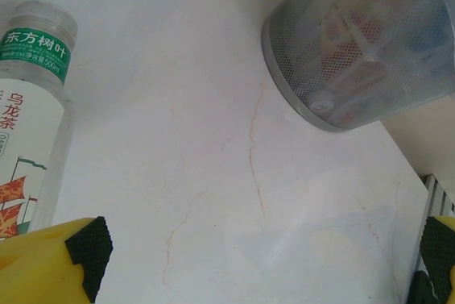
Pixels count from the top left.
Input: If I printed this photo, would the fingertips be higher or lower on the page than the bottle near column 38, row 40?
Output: lower
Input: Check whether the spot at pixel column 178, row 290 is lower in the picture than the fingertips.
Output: yes
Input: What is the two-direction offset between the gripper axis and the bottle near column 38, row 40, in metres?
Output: left 0.144 and up 0.028
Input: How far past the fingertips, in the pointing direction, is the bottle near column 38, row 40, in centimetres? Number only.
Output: 13.1
